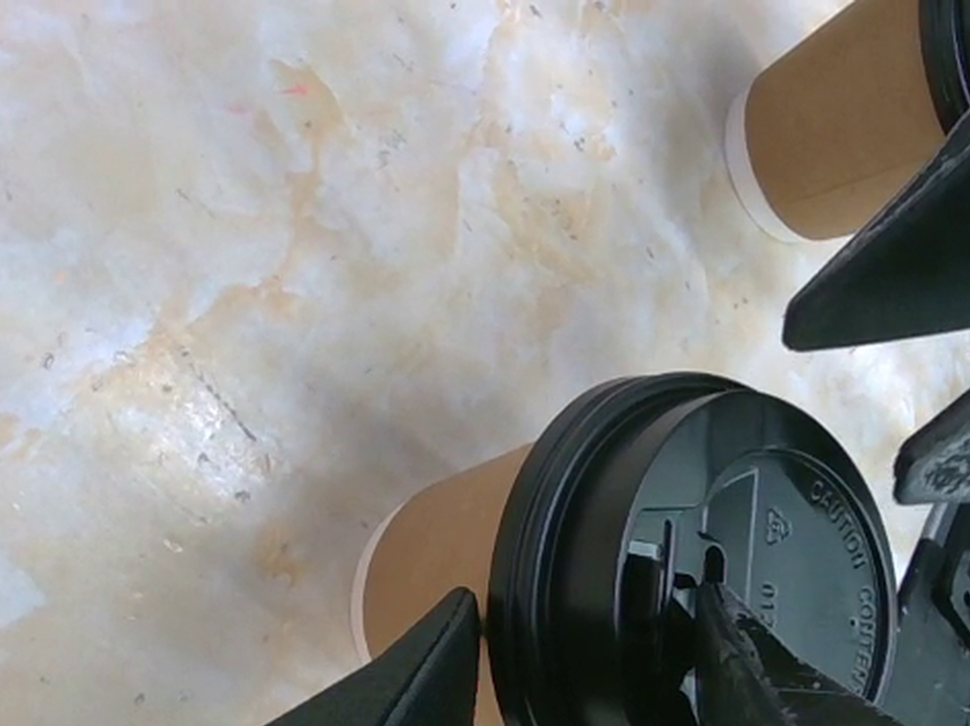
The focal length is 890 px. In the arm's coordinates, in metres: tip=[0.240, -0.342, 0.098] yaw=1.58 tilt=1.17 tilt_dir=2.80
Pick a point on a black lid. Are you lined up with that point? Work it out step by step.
Black lid: pixel (688, 487)
Where the gripper would land if it went straight down: (584, 607)
Gap right in the image ≈ 0.008 m
Gap up in the image ≈ 0.019 m
Image right, in the arm's axes = (cos(yaw), sin(yaw)) = (cos(1.58), sin(1.58)) = (-0.009, 1.000)
Image up, in the arm's axes = (-sin(yaw), cos(yaw)) = (-1.000, -0.009)
Move = gap right × image right + gap up × image up = 0.008 × (-0.009, 1.000) + 0.019 × (-1.000, -0.009) = (-0.019, 0.008) m
Target = tip + move = (0.240, -0.342) + (-0.019, 0.008) = (0.221, -0.334) m
Length of the move = √((-0.019)² + 0.008²) = 0.021 m
Lined up (within 0.02 m)? 0.021 ≥ 0.02, so no
